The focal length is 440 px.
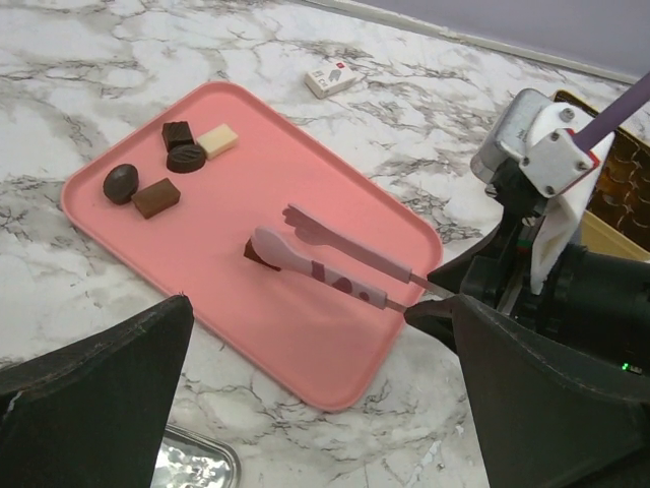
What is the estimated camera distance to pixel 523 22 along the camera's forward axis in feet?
2.16

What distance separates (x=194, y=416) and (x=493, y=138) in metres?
0.29

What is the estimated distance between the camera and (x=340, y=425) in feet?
1.16

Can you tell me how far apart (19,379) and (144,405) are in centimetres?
3.8

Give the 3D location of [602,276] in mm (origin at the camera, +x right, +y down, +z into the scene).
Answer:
(133, 15, 204)

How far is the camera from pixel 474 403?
0.409ft

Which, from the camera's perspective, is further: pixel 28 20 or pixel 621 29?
pixel 621 29

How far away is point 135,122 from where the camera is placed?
1.432 ft

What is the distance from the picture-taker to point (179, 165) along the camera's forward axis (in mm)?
413

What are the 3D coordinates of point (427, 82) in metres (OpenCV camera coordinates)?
(0.136, -0.214, 0.582)

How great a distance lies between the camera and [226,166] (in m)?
0.44

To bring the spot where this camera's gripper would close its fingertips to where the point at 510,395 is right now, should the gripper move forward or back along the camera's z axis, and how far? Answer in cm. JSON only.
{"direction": "back", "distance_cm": 5.0}

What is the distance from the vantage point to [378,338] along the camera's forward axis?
0.40 m

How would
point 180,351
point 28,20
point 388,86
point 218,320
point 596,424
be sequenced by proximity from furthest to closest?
point 388,86
point 28,20
point 218,320
point 180,351
point 596,424

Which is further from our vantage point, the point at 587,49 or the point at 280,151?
the point at 587,49

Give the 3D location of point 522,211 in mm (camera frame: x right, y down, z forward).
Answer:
(81, -13, 177)

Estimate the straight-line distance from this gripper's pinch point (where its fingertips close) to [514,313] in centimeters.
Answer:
10.3

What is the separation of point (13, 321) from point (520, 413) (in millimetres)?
363

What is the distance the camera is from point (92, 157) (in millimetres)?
408

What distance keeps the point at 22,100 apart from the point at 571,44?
75.8 centimetres

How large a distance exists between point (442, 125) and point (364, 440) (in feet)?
1.26

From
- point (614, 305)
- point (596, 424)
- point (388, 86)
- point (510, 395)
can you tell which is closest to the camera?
point (596, 424)

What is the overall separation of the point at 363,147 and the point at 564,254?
1.035ft

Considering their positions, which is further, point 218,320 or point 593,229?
point 593,229

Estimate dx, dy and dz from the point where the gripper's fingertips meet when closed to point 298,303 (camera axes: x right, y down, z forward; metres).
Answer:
(-0.022, 0.032, 0.242)

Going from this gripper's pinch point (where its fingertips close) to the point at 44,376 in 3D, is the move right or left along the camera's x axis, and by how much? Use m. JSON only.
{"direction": "left", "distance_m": 0.050}

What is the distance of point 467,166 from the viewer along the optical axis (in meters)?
0.53
